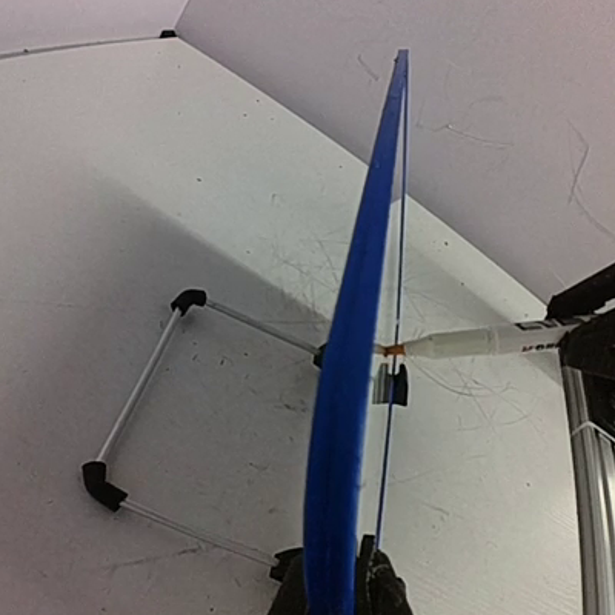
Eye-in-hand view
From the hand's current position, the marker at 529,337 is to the right.
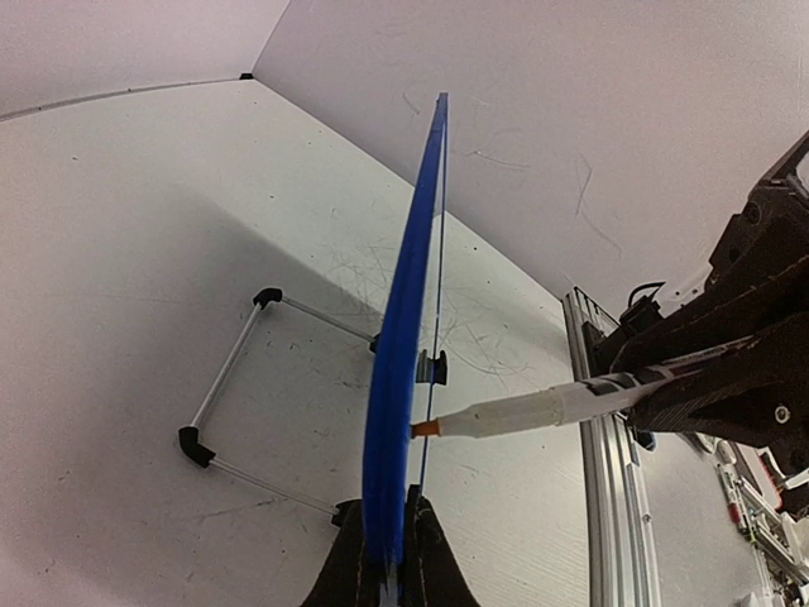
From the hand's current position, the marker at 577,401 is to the right.
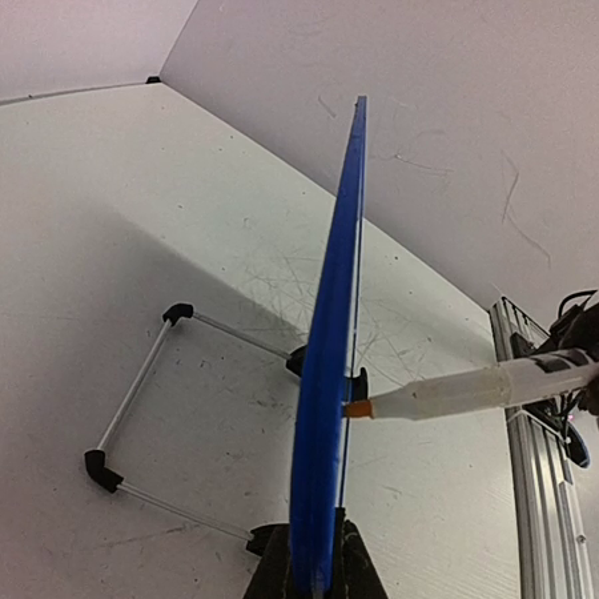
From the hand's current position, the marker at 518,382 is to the right.
